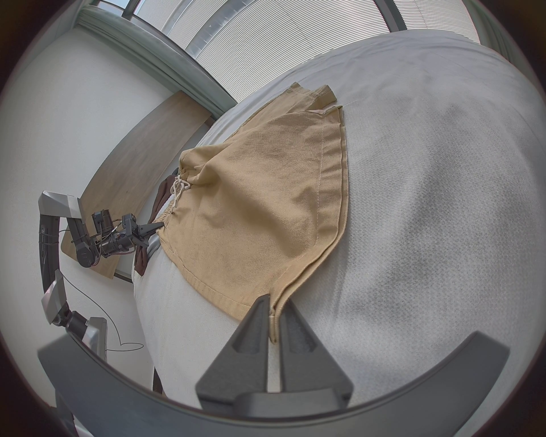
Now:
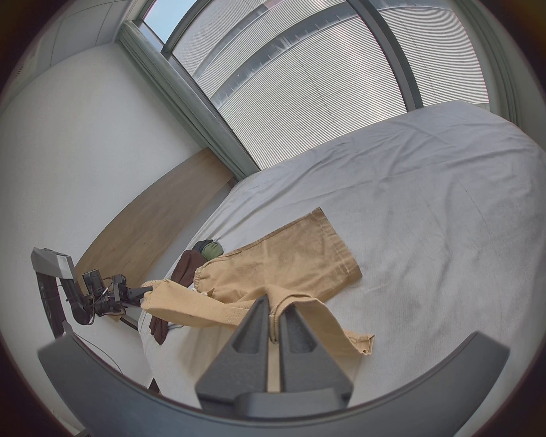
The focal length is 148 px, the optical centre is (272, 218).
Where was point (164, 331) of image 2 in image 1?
[145, 260]
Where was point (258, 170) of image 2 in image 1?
[235, 104]
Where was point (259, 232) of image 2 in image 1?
[231, 135]
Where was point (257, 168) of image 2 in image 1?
[235, 103]
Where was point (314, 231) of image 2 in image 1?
[282, 104]
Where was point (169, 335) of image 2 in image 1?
[149, 263]
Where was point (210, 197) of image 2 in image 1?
[189, 138]
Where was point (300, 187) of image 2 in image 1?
[273, 91]
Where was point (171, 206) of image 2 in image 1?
[148, 152]
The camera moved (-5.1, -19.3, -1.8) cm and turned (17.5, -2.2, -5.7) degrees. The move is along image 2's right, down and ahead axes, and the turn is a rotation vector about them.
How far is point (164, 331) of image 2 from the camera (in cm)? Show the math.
In image 1: (145, 260)
Lens distortion: too large to triangulate
Estimated depth: about 37.6 cm
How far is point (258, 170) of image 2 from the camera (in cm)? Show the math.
In image 1: (235, 104)
Lens distortion: too large to triangulate
Estimated depth: about 133.5 cm
